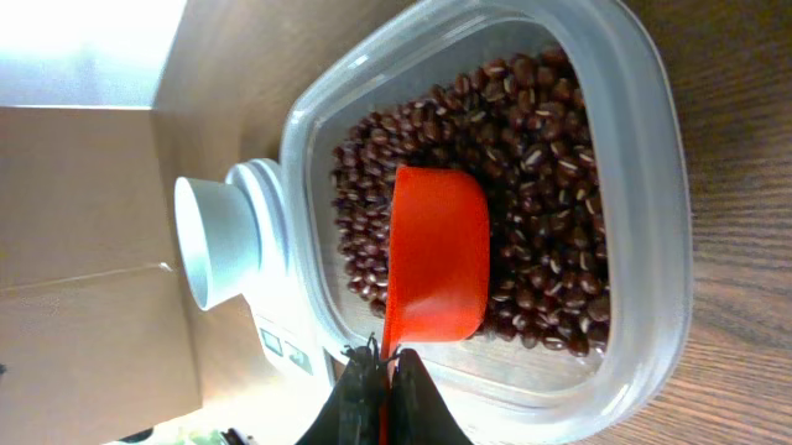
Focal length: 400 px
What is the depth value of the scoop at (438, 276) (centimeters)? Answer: 10.9
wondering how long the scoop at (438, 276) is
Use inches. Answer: 2.0
